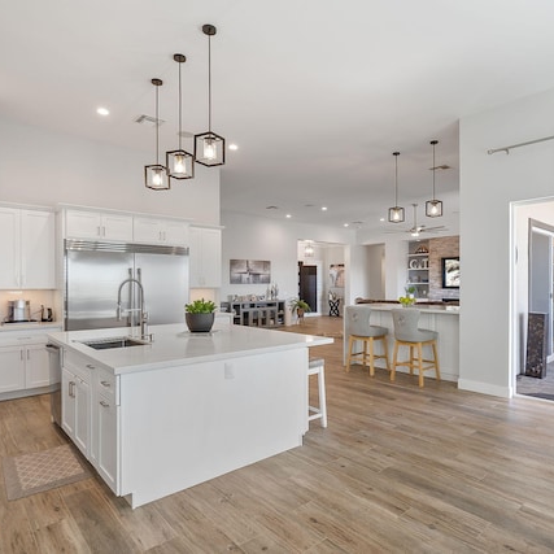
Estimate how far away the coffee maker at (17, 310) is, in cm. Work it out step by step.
Endpoints: (7, 310), (30, 310)
True size ≈ 27.5 cm
Apparent size = 30 - 7 = 23 px
Focal length ≈ 410 px
Distance = focal length × true size / apparent size = 410 × 27.5 / 23 = 490.2 cm
